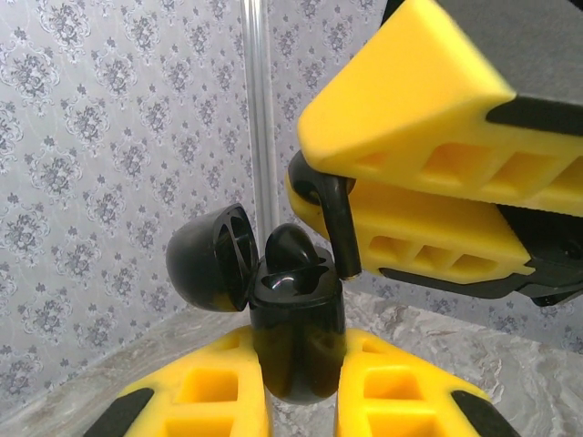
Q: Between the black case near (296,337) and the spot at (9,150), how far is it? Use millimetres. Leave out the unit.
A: 534
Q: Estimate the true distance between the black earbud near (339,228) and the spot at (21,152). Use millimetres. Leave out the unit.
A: 533
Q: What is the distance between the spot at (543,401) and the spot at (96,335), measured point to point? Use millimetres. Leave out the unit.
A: 656
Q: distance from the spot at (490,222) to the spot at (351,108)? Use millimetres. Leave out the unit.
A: 53
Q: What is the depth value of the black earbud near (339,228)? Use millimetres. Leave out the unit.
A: 77
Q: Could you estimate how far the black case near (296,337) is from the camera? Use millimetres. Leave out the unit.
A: 68
